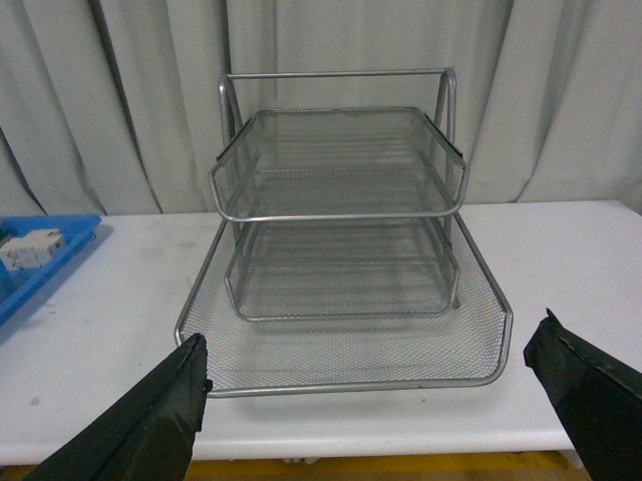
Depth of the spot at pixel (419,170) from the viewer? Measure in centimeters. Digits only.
70.2
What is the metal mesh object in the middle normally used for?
Holding and organizing things
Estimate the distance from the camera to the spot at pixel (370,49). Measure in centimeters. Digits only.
60.4
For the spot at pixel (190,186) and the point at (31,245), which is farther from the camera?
spot at pixel (190,186)
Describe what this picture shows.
A silver wire mesh rack with tiers stands on a white table in front of pale curtains, with part of a blue tray at the left and dark gripper fingers at the bottom corners.
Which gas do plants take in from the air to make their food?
Carbon dioxide
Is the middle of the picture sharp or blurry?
The middle of the picture is fairly sharp and evenly lit.
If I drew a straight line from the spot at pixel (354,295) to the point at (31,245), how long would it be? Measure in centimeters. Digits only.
50.0
